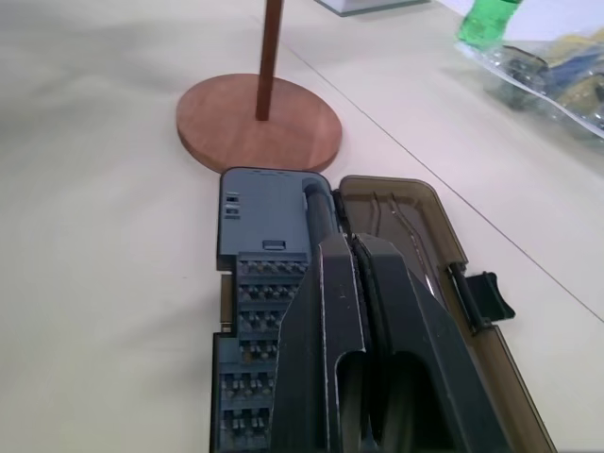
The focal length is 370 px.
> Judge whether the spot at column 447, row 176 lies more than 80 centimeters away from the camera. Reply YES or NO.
NO
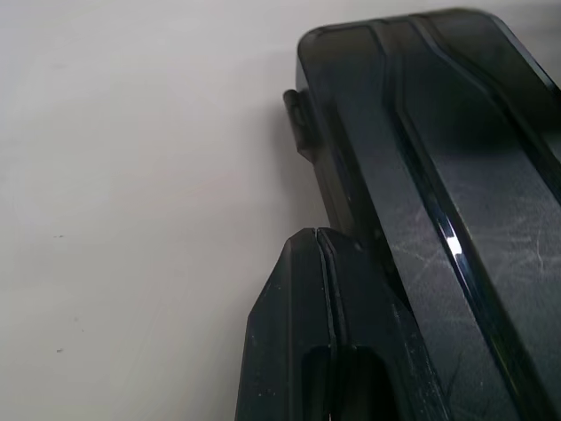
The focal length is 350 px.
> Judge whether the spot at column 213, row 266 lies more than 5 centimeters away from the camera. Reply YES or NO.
YES
